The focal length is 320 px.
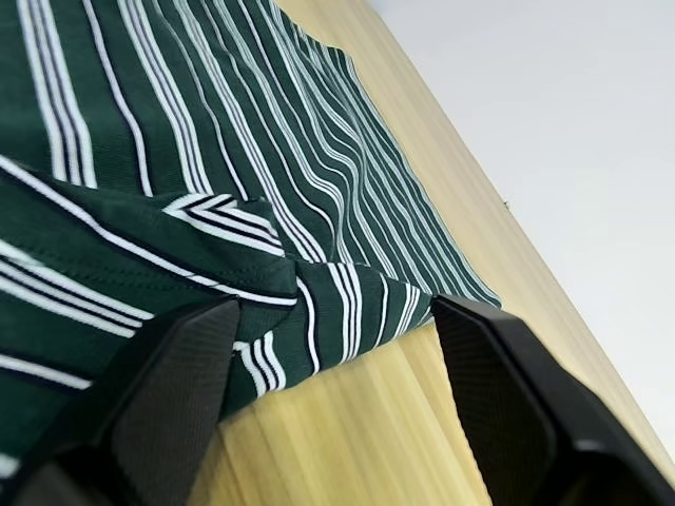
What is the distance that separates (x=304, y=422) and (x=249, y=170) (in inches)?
4.55

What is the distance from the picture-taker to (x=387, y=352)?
6.43 inches

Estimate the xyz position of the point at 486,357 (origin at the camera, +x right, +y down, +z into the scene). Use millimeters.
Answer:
(31, 18, 67)

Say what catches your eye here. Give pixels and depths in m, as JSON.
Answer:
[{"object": "striped cloth", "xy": [158, 158], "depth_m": 0.121}]

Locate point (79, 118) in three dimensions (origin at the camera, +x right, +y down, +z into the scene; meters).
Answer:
(-0.087, -0.052, 0.107)

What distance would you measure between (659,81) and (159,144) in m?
0.76

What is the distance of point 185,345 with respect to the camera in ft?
0.23

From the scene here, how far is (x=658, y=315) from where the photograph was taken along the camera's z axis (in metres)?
0.54

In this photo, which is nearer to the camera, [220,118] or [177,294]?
[177,294]

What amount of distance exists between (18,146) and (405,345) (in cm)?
17.3

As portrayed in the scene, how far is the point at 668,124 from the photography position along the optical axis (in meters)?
0.51

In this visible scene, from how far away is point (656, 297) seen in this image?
53.8cm

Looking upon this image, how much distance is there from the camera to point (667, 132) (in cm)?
51.5

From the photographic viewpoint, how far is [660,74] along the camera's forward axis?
20.13 inches

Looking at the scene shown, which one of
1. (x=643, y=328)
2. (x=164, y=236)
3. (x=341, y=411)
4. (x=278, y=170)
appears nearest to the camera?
(x=164, y=236)

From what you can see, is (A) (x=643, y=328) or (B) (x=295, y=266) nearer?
(B) (x=295, y=266)

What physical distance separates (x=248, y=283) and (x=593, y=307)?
0.70m

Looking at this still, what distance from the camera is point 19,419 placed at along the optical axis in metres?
0.07
